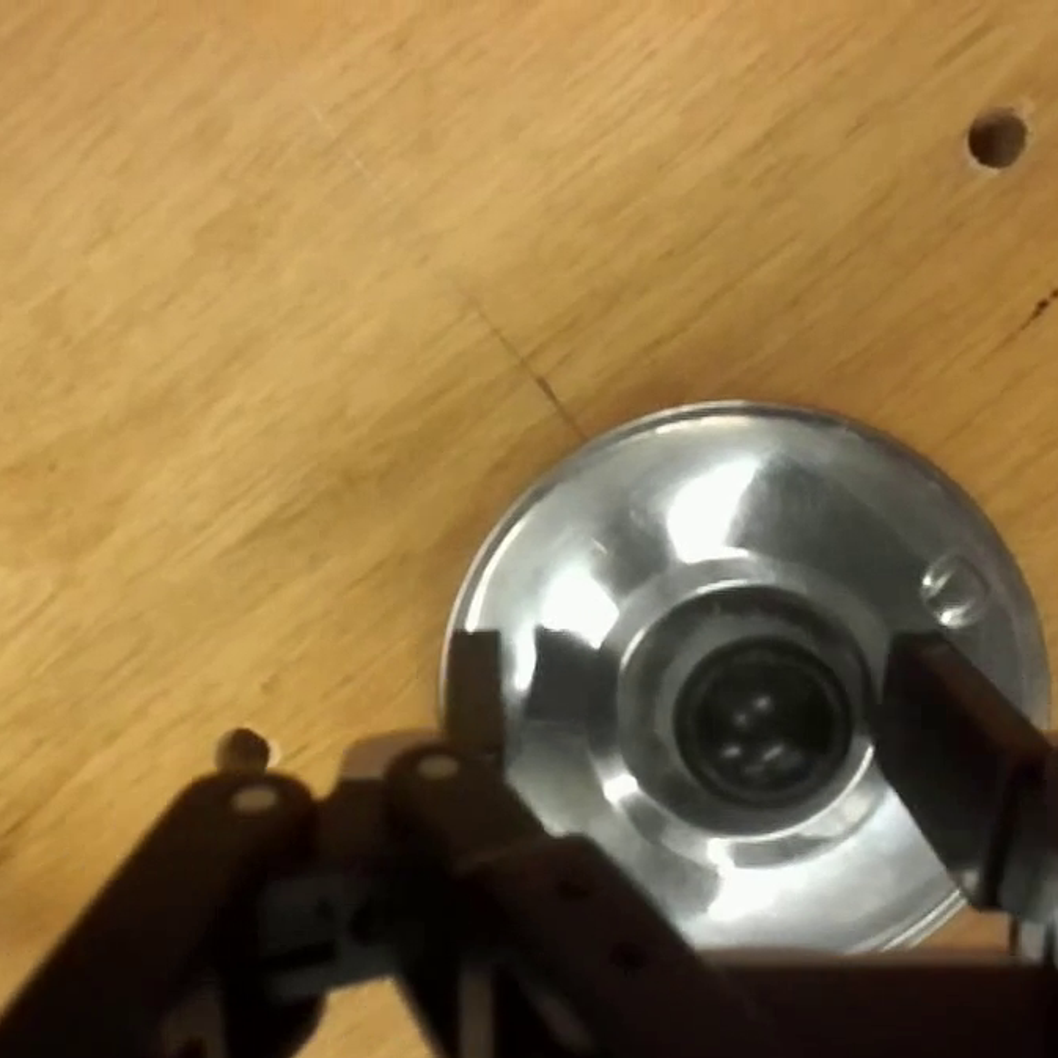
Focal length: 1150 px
**Printing this photo line by line beginning at the top, would the black knob start printing later than the lid?**
yes

**Calling sorted(objects, key=lambda o: o.y) on pixel coordinates with y pointing down, which is last, the black knob or the lid?**
the black knob

